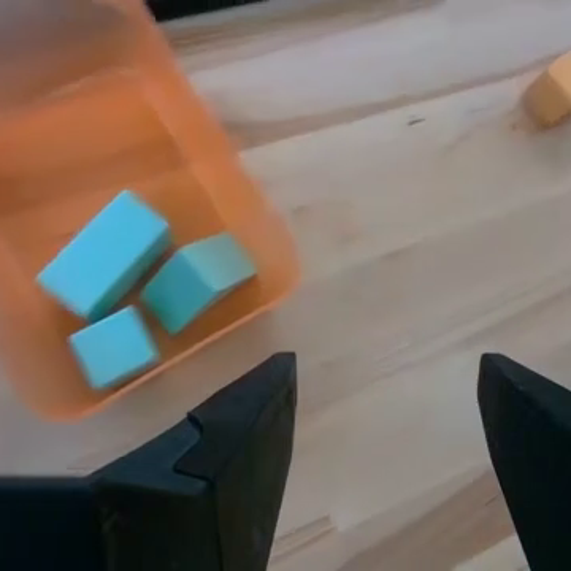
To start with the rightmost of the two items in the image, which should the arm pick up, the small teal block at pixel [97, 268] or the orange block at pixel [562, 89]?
the orange block
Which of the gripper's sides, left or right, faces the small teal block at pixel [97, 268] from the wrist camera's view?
left
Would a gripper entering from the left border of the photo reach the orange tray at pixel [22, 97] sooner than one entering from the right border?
yes
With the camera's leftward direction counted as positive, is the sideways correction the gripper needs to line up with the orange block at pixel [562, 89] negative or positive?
negative
